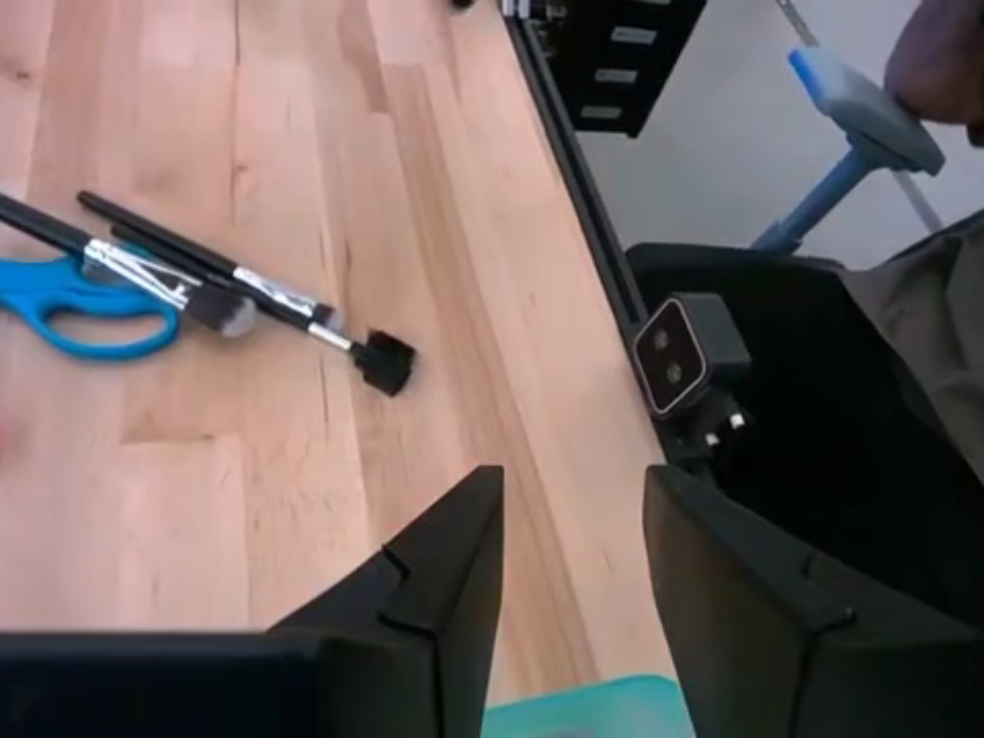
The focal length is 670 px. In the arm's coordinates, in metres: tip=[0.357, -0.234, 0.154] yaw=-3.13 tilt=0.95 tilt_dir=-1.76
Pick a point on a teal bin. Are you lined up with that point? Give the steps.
Teal bin: at (628, 708)
Spot straight below the gripper: (428, 661)
Error right in the picture ≈ 0.068 m
Error up in the picture ≈ -0.016 m
Picture right, in the arm's axes = (cos(yaw), sin(yaw)) = (cos(-3.13), sin(-3.13)) = (-1.000, -0.012)
Picture up, in the arm's axes = (-sin(yaw), cos(yaw)) = (0.012, -1.000)
Move = error right × picture right + error up × picture up = 0.068 × (-1.000, -0.012) + (-0.016) × (0.012, -1.000) = (-0.068, 0.015) m
New position = tip + move = (0.357, -0.234) + (-0.068, 0.015) = (0.289, -0.219) m
Distance to move = √((-0.068)² + 0.015²) = 0.070 m
Lined up (within 0.02 m)? 0.070 ≥ 0.02, so no
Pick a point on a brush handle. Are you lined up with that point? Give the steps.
Brush handle: at (27, 218)
Spot straight below the gripper: (428, 661)
Error right in the picture ≈ -0.182 m
Error up in the picture ≈ 0.159 m
Picture right, in the arm's axes = (cos(yaw), sin(yaw)) = (cos(-3.13), sin(-3.13)) = (-1.000, -0.012)
Picture up, in the arm's axes = (-sin(yaw), cos(yaw)) = (0.012, -1.000)
Move = error right × picture right + error up × picture up = -0.182 × (-1.000, -0.012) + 0.159 × (0.012, -1.000) = (0.184, -0.157) m
New position = tip + move = (0.357, -0.234) + (0.184, -0.157) = (0.541, -0.391) m
Distance to move = √(0.184² + (-0.157)²) = 0.242 m
Lined up (within 0.02 m)? 0.242 ≥ 0.02, so no
